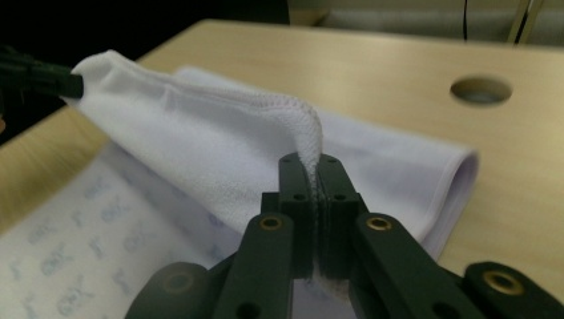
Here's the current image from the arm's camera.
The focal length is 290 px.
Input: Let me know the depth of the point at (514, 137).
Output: 22.6 cm
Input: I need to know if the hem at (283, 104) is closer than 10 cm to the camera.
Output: No
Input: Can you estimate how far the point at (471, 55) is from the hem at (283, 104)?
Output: 28.1 cm
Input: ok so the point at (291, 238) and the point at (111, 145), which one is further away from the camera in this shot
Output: The point at (111, 145)
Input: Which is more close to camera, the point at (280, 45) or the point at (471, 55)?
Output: The point at (471, 55)
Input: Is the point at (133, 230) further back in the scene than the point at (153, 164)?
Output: Yes
